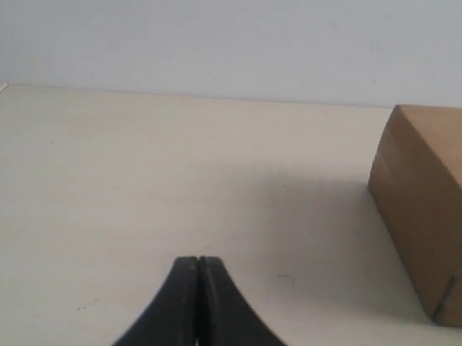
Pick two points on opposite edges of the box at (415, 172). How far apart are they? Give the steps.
Physical size ~ 17.7 cm
Edge pixels: (415, 106), (415, 289)
Apparent size = 289 - 106 = 183 px
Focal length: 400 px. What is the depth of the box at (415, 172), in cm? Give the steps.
Depth = focal length * physical size / apparent size = 400 * 17.7 / 183 = 38.7 cm
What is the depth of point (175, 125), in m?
0.592
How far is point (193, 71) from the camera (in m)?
0.657
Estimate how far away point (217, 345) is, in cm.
7.3
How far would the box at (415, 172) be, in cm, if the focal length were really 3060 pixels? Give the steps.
Depth = focal length * physical size / apparent size = 3060 * 17.7 / 183 = 296.0 cm
